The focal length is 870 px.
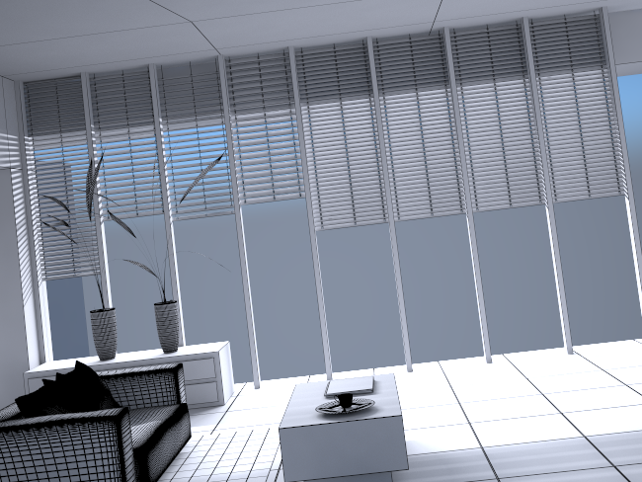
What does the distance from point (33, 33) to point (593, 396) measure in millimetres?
4795

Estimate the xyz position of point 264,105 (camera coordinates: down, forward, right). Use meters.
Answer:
(-1.26, 8.02, -0.53)

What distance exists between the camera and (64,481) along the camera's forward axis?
15.5 feet

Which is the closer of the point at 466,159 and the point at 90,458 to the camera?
the point at 90,458

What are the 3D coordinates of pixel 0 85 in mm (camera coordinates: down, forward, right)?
(-1391, 7695, -2864)

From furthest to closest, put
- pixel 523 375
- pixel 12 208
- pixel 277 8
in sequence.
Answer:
1. pixel 12 208
2. pixel 523 375
3. pixel 277 8

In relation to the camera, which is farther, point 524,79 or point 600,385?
point 524,79

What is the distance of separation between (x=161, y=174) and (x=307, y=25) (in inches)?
78.4

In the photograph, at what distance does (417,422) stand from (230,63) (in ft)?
12.5

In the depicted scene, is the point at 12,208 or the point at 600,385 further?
the point at 12,208

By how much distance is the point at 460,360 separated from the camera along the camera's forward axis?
8194 mm

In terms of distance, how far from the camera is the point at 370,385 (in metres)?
5.36

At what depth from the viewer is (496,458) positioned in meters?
5.00

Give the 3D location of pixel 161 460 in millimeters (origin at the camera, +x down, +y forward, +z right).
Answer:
(1263, 5183, -923)

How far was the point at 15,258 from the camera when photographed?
779cm

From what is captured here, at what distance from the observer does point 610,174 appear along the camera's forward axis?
7.88 m

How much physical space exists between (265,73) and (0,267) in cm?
298

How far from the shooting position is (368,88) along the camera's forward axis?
7.97 meters

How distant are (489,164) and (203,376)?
3.16 metres

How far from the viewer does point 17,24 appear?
6022mm

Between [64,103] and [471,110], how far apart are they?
12.5ft

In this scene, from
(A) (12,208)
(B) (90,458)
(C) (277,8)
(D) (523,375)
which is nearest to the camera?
(B) (90,458)

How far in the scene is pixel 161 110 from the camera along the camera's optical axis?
26.5 ft
